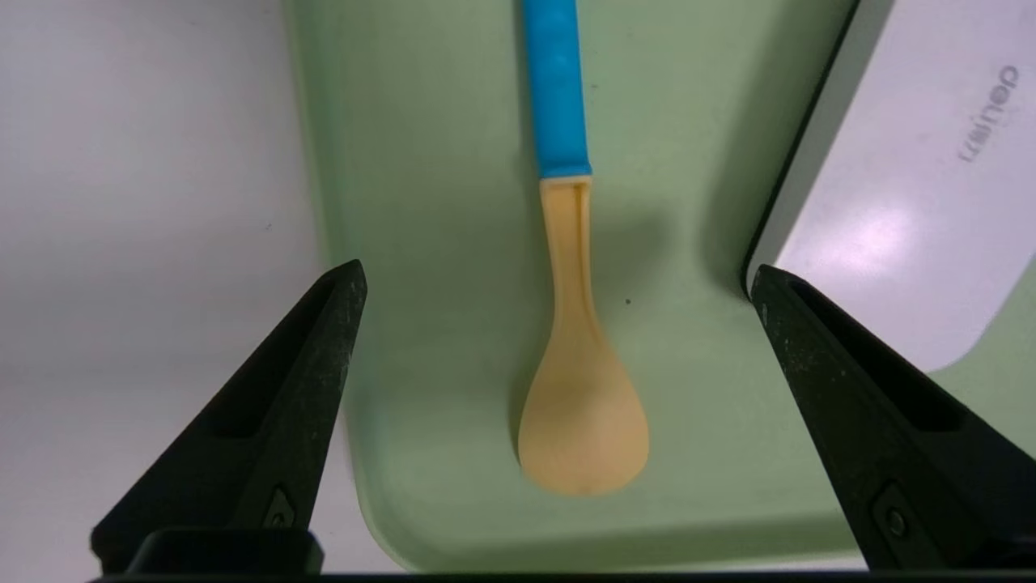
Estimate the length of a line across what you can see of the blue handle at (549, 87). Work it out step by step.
Physical size ≈ 1.4 cm
Endpoints: (530, 89), (581, 85)
Apparent size = √((581 − 530)² + (89 − 85)²) = 51 px
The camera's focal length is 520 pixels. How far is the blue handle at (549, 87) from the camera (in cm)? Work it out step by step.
Depth = focal length × physical size ÷ apparent size = 520 × 1.4 ÷ 51 = 14.3 cm
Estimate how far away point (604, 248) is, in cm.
16.1
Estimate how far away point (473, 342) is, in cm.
16.5
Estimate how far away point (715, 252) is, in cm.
16.1
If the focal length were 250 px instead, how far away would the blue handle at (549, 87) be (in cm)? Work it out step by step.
Depth = focal length × physical size ÷ apparent size = 250 × 1.4 ÷ 51 = 6.9 cm
